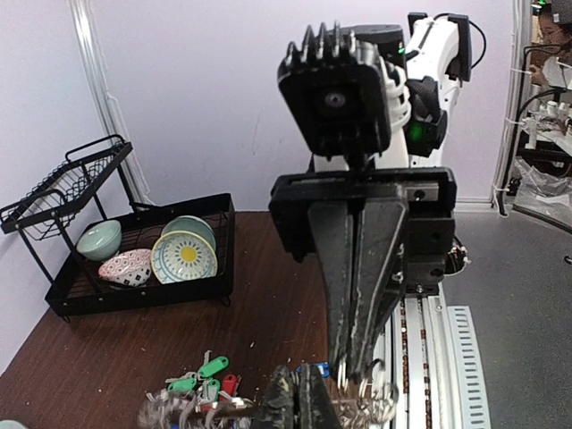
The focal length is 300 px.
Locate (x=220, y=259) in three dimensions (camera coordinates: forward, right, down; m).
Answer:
(0.567, -0.144, 0.071)

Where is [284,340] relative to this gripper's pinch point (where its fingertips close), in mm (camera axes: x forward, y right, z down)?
(340, -16, 126)

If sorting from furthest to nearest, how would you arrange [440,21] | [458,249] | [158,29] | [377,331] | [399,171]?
[158,29] → [458,249] → [440,21] → [399,171] → [377,331]

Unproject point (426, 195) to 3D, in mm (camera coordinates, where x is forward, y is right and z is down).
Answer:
(142, 67, -14)

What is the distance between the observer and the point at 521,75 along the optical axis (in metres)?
0.446

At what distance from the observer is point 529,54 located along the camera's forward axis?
40.7 centimetres

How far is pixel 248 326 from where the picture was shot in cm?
46.0

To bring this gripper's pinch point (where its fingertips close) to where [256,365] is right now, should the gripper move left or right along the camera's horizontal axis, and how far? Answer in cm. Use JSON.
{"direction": "left", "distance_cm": 5.7}

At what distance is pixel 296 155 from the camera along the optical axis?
2.305 feet

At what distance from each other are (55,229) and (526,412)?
0.907 m

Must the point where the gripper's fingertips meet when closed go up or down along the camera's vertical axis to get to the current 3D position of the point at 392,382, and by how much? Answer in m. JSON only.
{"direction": "down", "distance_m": 0.164}

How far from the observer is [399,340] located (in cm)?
40.4

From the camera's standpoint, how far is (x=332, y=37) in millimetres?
83

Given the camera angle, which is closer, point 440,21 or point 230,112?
point 440,21

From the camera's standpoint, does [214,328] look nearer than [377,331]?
No

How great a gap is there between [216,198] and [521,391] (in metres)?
0.697

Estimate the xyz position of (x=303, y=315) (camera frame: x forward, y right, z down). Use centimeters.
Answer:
(46.7, 1.4, 14.9)

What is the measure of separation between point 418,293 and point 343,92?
17.40 inches

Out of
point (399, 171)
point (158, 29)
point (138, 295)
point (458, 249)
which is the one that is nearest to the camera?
point (399, 171)

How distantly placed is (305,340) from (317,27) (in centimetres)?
58.3

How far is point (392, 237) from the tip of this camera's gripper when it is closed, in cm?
6.8

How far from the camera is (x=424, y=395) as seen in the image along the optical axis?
0.325 metres

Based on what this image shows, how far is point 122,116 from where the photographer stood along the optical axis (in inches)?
28.48

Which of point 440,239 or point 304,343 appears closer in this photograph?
point 440,239

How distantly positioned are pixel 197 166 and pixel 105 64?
0.407m

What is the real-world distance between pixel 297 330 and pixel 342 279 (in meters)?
0.356

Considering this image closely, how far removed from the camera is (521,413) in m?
0.260
